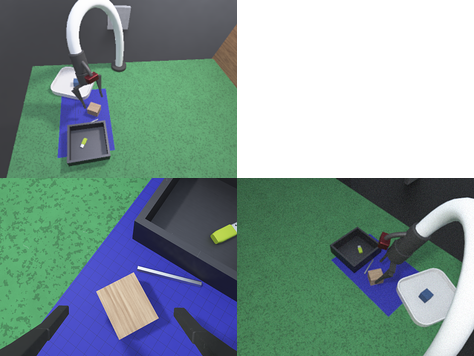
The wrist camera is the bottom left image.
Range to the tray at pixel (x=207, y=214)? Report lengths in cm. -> 23
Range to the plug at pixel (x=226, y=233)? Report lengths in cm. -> 21
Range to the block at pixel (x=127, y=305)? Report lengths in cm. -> 17
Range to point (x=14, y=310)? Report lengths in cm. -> 21
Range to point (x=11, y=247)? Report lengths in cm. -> 23
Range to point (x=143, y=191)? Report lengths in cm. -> 24
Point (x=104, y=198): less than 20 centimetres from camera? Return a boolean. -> false
